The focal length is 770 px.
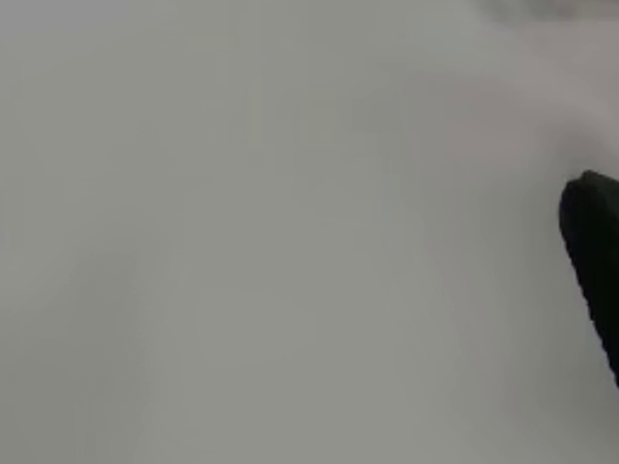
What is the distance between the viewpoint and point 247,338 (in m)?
0.28

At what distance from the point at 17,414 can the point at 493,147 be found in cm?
24.1

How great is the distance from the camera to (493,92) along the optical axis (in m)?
0.41

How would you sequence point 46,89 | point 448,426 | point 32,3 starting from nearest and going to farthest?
point 448,426, point 46,89, point 32,3

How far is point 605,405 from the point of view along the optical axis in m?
0.28

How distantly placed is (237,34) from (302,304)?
0.646ft

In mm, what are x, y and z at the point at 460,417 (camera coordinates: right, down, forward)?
(49, 61, 266)

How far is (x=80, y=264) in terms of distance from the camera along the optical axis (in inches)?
11.76

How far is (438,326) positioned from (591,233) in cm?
18.2

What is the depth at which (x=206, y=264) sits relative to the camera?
305mm

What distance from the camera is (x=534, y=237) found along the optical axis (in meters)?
0.33

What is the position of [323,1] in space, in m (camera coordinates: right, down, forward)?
(0.007, -0.137, 0.462)

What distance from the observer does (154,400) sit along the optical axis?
0.26 meters

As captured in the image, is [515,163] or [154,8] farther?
[154,8]

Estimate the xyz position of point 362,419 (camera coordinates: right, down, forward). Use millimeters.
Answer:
(17, 62, 261)

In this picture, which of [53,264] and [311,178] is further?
[311,178]

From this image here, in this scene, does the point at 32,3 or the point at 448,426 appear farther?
the point at 32,3

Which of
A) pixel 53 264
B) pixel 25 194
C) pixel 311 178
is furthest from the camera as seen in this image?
pixel 311 178

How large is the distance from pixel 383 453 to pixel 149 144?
0.18m

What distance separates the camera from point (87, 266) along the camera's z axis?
0.977 feet

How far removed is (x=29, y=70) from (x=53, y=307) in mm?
168

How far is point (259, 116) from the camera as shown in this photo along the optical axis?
1.235 ft

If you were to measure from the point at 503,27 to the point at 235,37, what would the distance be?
151mm
